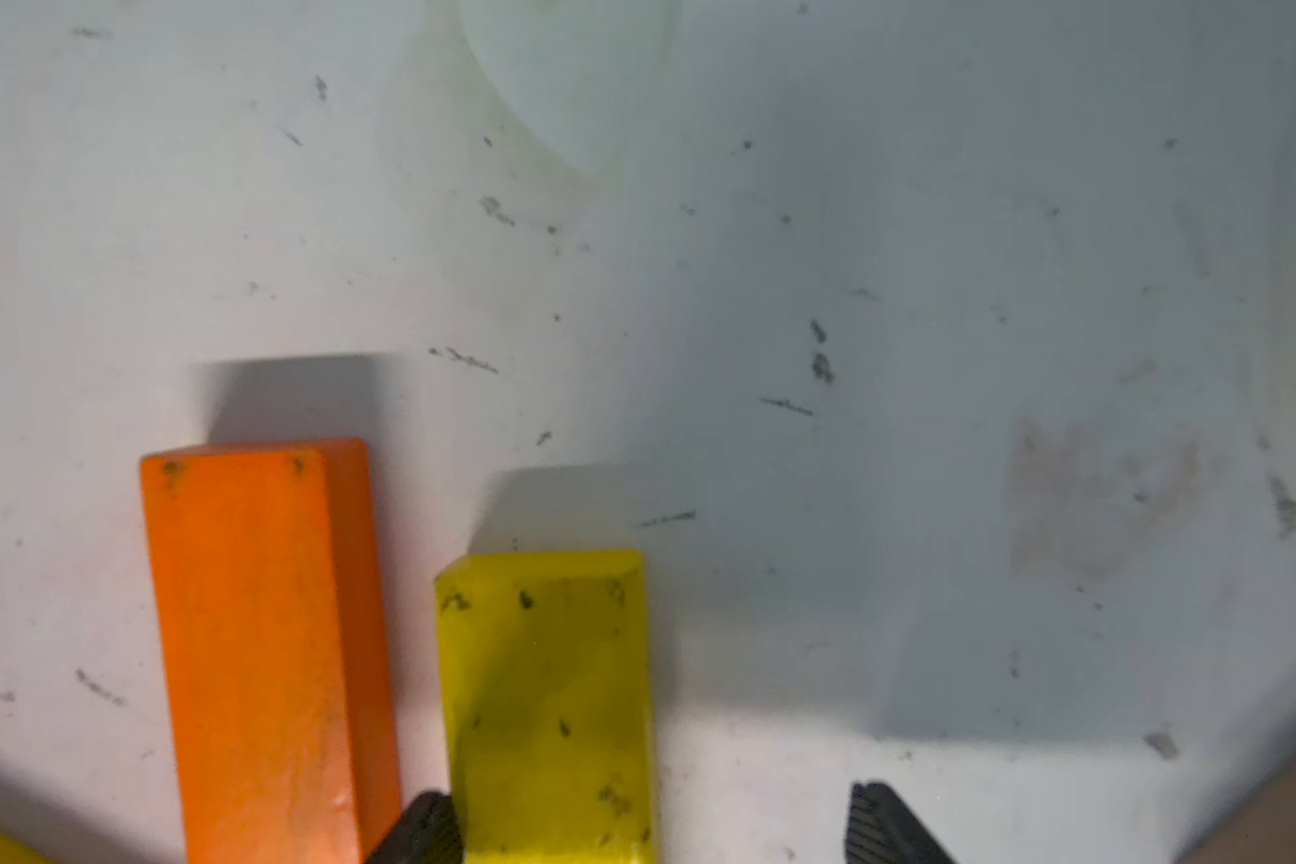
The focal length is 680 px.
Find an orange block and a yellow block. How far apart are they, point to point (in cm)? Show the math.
Orange block: pixel (257, 516), depth ≈ 9.7 cm
Yellow block: pixel (543, 620), depth ≈ 9.1 cm
Gap in the image plane ≈ 4.4 cm
Depth gap = 9.7 − 9.1 = 0.6 cm
Straight-line distance = √(gap in the image plane² + depth gap²) = √(4.4² + 0.6²) = 4.4 cm
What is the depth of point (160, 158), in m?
0.11
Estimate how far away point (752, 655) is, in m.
0.11
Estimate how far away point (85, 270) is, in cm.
11.1
